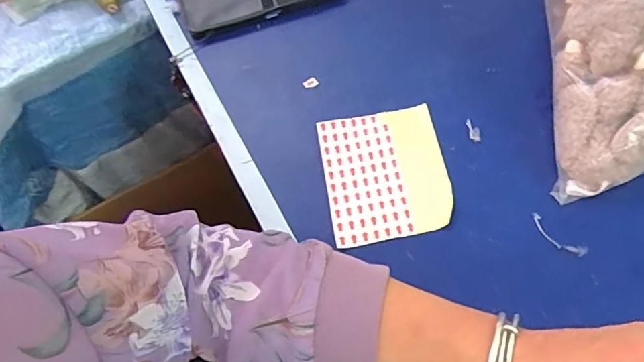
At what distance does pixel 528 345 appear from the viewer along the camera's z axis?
25.9cm

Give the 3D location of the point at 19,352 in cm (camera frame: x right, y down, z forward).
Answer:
(-13.7, 7.8, 24.4)

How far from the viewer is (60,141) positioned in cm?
64.1

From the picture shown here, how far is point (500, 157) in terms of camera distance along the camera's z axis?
0.401m

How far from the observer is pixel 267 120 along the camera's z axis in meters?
0.463

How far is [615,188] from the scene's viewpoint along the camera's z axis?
360mm

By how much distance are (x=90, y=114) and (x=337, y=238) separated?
395mm

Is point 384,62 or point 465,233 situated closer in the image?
point 465,233

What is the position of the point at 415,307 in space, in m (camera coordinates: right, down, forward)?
(0.059, 0.079, 0.301)

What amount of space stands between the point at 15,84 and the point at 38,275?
1.213 ft

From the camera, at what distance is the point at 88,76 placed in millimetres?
587

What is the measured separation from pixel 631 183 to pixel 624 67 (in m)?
0.093

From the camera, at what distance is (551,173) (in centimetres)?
38.2

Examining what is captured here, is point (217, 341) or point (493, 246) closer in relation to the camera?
point (217, 341)

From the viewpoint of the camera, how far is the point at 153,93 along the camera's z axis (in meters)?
0.639

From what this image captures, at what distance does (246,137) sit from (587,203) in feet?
0.978

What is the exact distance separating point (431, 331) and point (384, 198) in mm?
139

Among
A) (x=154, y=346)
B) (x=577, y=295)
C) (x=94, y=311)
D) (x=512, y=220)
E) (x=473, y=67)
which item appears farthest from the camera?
(x=473, y=67)

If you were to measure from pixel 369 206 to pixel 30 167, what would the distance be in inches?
18.06

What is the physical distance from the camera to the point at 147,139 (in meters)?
0.688

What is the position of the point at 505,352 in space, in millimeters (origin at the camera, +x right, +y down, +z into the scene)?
(102, 95, 262)

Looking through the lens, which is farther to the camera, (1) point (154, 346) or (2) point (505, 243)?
(2) point (505, 243)

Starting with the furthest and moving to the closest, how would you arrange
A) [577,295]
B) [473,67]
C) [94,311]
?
[473,67], [577,295], [94,311]
